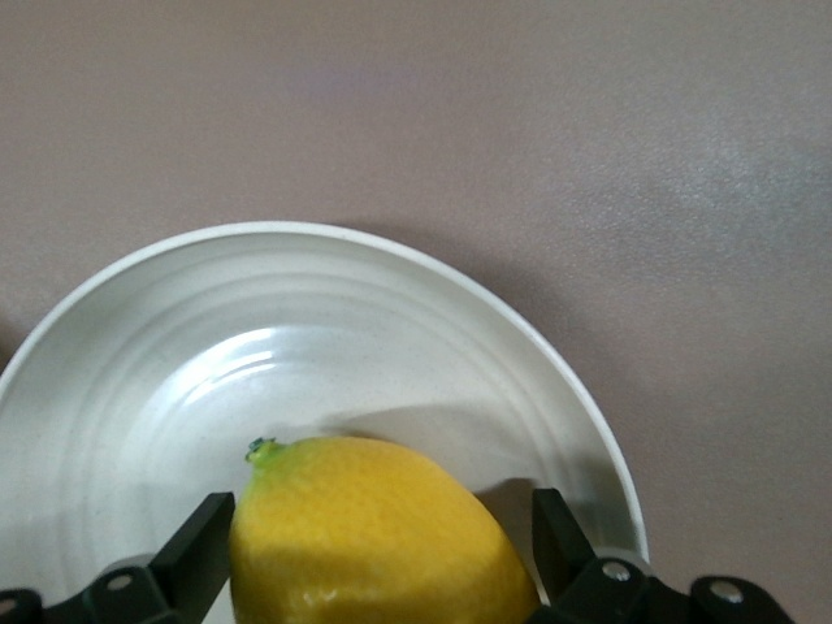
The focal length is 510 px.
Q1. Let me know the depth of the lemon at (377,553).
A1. Roughly 104 mm from the viewpoint.

